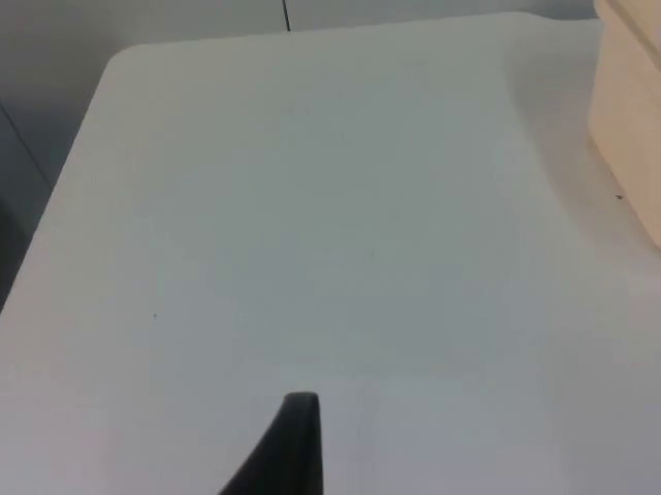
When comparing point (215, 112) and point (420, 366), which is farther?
point (215, 112)

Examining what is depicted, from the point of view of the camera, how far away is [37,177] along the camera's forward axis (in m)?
0.904

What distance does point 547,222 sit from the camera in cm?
50.2

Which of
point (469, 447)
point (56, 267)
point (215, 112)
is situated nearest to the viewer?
point (469, 447)

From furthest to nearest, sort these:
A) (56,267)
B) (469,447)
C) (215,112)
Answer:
(215,112), (56,267), (469,447)

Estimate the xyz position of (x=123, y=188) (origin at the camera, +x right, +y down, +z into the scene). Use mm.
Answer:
(-190, -64, 575)

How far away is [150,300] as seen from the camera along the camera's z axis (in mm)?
478

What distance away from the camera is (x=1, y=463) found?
1.296 feet

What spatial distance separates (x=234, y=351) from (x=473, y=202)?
23.1 cm

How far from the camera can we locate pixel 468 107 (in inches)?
24.37

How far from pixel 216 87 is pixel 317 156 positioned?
17.2 centimetres

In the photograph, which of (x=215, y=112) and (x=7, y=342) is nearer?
(x=7, y=342)

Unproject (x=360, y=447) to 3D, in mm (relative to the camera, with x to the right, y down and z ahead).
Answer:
(16, 114, 383)

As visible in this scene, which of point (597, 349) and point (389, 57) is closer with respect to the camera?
point (597, 349)

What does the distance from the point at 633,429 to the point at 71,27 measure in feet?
2.332

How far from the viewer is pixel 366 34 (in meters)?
0.730

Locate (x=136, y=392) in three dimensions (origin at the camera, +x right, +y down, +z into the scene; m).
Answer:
(-0.131, 0.089, 0.423)

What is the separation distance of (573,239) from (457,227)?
0.288 ft

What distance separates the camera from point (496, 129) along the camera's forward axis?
1.943 ft

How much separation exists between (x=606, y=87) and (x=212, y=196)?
1.124ft

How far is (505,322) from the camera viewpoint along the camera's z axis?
0.439m

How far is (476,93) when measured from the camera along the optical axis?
634 mm

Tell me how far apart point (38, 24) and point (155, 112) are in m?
0.215
